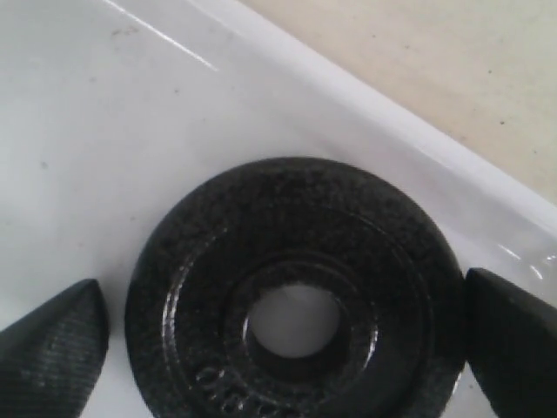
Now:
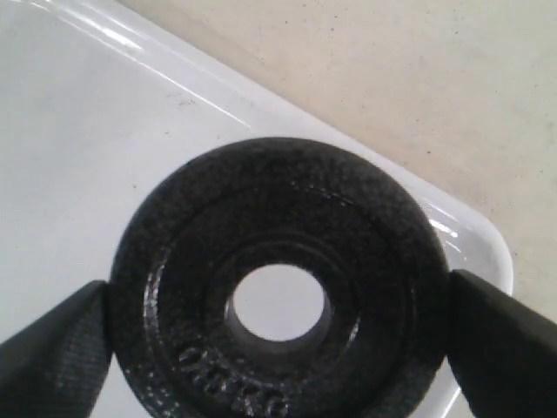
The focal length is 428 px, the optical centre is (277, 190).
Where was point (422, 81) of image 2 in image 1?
out of view
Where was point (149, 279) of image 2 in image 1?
moved
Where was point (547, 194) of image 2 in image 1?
out of view
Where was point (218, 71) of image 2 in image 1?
out of view
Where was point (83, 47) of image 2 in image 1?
out of view
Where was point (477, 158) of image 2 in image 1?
out of view
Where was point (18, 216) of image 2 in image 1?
out of view
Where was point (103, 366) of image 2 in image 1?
on the gripper
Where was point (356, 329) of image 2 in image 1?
moved
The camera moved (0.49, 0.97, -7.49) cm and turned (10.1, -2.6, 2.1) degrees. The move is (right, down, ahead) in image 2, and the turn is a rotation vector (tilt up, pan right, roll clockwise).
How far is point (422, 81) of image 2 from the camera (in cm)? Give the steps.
Match in image 1: out of view, so can't triangulate
Depth ≈ 19.0 cm
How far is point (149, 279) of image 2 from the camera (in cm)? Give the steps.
Match in image 1: it moved, so can't triangulate
Depth ≈ 9.3 cm
